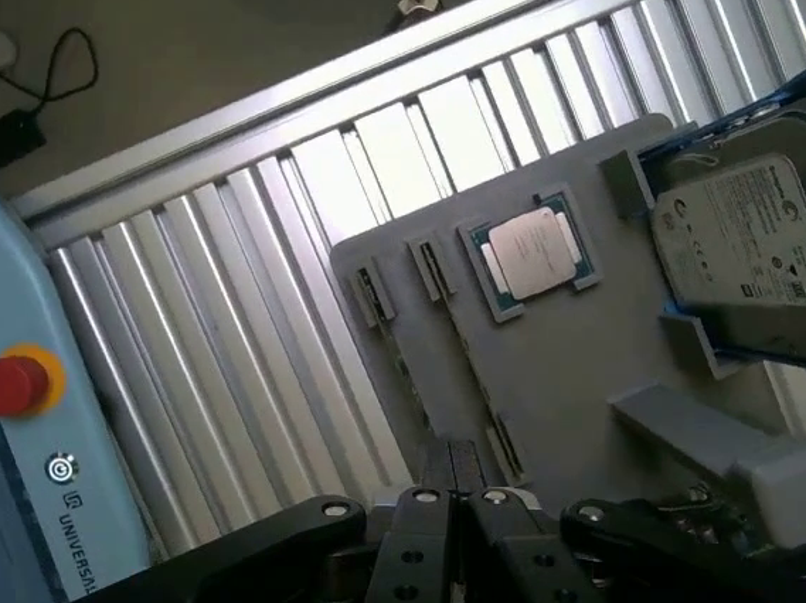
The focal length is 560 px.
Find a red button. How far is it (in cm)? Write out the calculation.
Position in the image: (12, 381)
Edges: (12, 357), (12, 415)
Span in pixels = 415 - 357 = 58 px
Physical span: about 2.8 cm
Distance = focal length * physical span / span in pixels = 560 * 2.8 / 58 = 27.0 cm
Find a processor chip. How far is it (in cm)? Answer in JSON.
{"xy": [531, 254], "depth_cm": 30.1}
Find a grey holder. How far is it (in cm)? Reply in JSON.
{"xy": [572, 381], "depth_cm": 31.7}
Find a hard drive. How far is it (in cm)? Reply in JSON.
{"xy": [748, 239], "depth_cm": 22.9}
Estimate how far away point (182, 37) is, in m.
1.133
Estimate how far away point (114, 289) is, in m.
0.328
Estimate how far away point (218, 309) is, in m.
0.327
